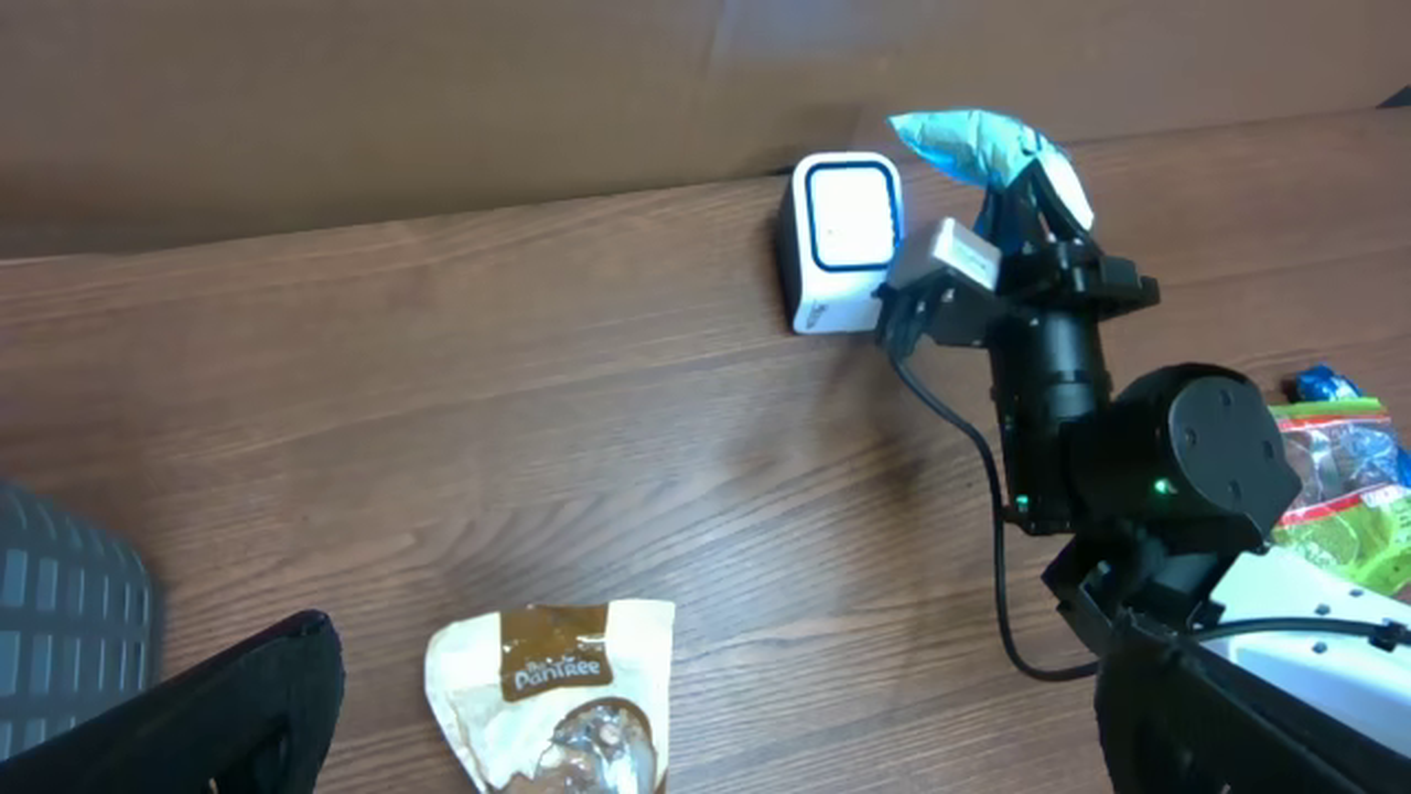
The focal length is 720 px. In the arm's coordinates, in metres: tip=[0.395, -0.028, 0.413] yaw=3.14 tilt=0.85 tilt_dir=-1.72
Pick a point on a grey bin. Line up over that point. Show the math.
Grey bin: pixel (80, 598)
Going straight down, the gripper lands at: (605, 679)
Offset right in the image ≈ -0.269 m
Offset up in the image ≈ 0.034 m
Image right, in the arm's axes = (cos(yaw), sin(yaw)) = (cos(3.14), sin(3.14)) = (-1.000, 0.002)
Image up, in the arm's axes = (-sin(yaw), cos(yaw)) = (-0.002, -1.000)
Move = offset right × image right + offset up × image up = -0.269 × (-1.000, 0.002) + 0.034 × (-0.002, -1.000) = (0.269, -0.035) m
Target = tip + move = (0.395, -0.028) + (0.269, -0.035) = (0.664, -0.063) m
Length of the move = √(0.269² + (-0.035)²) = 0.271 m
Already lined up (within 0.02 m)? 0.271 ≥ 0.02, so no
